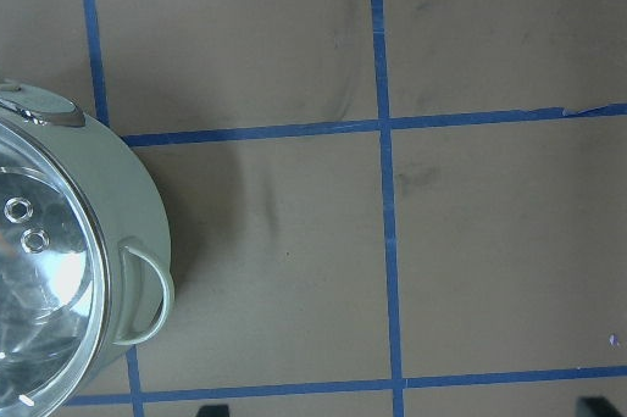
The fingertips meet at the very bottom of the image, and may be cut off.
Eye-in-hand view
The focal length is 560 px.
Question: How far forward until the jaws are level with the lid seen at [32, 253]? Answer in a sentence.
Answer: It's 28.4 centimeters.

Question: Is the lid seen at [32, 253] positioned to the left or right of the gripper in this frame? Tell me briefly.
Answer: Easy: left.

